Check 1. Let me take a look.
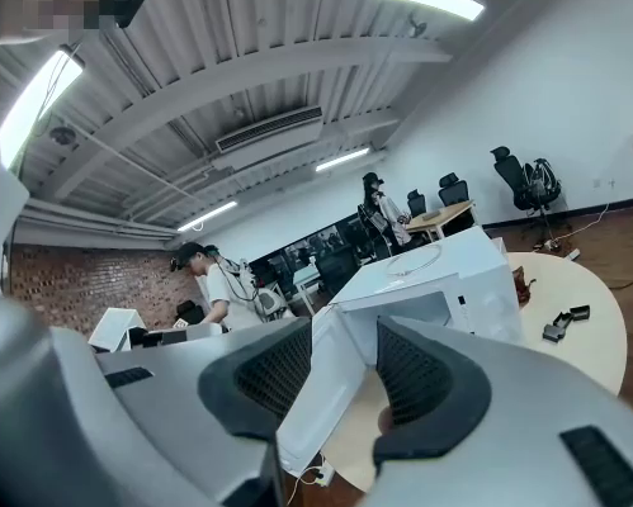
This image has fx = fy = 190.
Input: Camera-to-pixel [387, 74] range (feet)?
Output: 6.6ft
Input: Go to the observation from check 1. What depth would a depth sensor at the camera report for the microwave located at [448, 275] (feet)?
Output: 1.1ft
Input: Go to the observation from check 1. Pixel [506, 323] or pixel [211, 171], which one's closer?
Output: pixel [506, 323]
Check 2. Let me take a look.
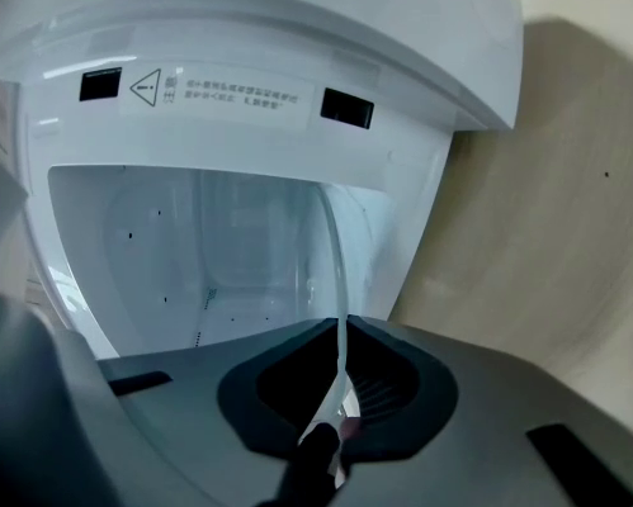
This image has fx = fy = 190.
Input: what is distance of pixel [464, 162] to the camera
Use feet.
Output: 0.3ft
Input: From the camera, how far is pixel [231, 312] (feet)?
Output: 1.2ft
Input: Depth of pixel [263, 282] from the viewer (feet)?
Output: 1.2ft
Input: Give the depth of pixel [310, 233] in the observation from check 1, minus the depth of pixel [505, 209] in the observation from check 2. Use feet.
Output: 14.6ft
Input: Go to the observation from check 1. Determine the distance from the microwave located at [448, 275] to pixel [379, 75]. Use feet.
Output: 10.4ft
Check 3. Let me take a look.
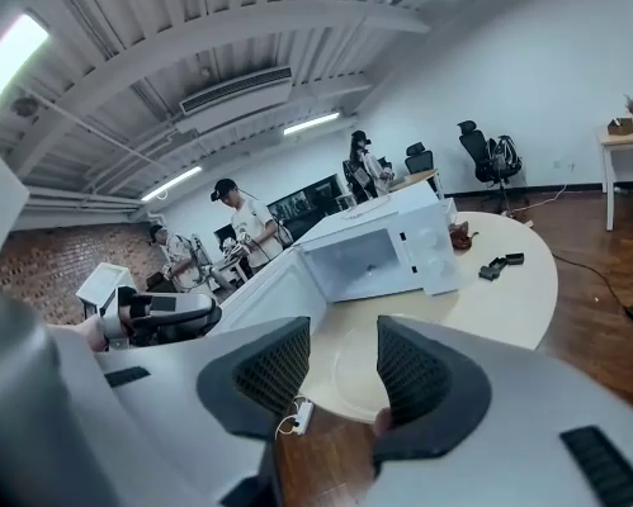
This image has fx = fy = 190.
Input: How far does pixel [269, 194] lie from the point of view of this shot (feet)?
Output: 14.3ft
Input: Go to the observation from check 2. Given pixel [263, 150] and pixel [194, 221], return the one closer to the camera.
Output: pixel [263, 150]
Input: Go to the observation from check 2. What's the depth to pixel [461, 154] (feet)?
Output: 0.3ft
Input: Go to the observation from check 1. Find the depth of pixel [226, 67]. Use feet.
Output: 3.9ft
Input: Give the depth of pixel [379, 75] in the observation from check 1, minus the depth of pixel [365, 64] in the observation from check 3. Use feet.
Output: -1.5ft
